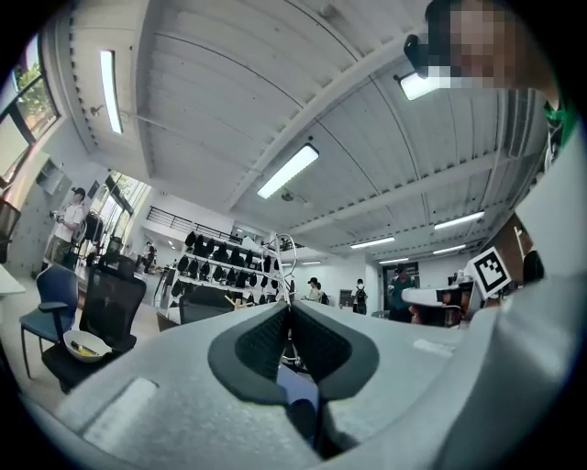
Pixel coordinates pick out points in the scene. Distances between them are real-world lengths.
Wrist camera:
Question: Tell me the distance between the spot at pixel <234, 172> and the spot at pixel <345, 227>. Answer in a sentence.
Answer: It's about 2.98 m.

Question: What depth would a depth sensor at the camera report for the spot at pixel <362, 222>? Tell me briefly.
Answer: Estimated at 3.27 m.

Question: How far is the spot at pixel <345, 227> from where the picture was taken? Tell me briefly.
Answer: 3.63 m or so.

Question: depth from camera for the spot at pixel <276, 119>
Answer in a sentence.
Answer: It's 1.34 m away.

Question: Give me the range from the camera to the spot at pixel <382, 185>. Answer in a sentence.
Answer: I'd say 2.07 m.

Question: How far is the spot at pixel <343, 196> from the spot at pixel <382, 185>? Tell me briefly.
Answer: 0.74 m or so.

Question: Between the spot at pixel <234, 172> and the spot at pixel <408, 213>, what's closest to the camera? Tell me briefly.
Answer: the spot at pixel <234, 172>

Question: In three-dimensional space, how far apart are the spot at pixel <362, 222> and the spot at pixel <408, 213>? Tell me briefly.
Answer: Straight line: 1.12 m.

